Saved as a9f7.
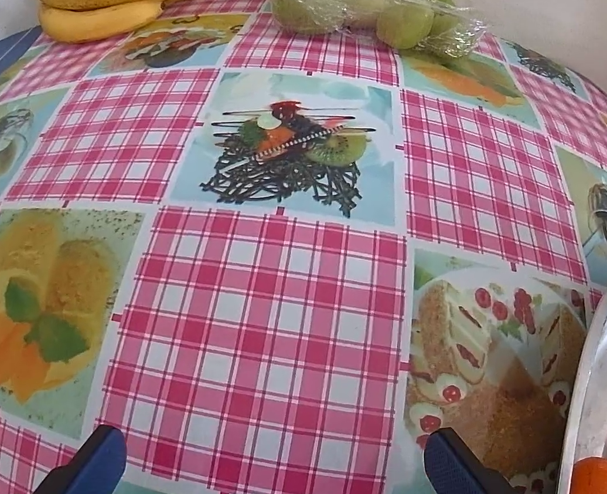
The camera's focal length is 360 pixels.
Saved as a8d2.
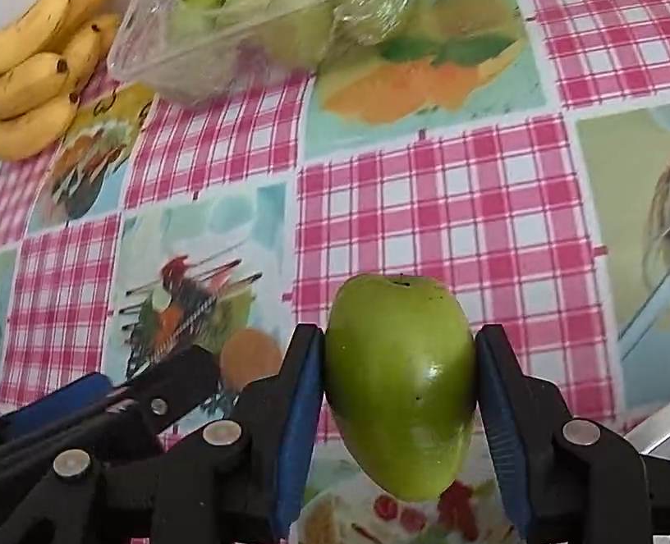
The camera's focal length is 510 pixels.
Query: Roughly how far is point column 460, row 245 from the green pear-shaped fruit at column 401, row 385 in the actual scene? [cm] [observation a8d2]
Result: 10.0cm.
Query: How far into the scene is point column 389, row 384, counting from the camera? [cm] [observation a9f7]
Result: 13.7cm.
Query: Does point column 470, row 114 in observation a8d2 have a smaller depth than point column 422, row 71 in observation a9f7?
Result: Yes.
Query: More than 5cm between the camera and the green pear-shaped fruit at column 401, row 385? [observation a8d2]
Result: Yes.
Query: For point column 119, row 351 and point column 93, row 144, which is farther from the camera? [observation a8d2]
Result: Point column 93, row 144.
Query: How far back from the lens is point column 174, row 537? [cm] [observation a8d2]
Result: 6.1cm.
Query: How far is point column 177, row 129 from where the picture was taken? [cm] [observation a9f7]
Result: 20.3cm.
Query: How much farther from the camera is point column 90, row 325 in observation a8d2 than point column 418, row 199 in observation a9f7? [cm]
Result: 8.5cm.
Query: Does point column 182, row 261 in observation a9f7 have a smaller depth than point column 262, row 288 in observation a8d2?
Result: Yes.
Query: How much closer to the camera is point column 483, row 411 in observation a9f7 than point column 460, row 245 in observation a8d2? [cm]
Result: 5.8cm.
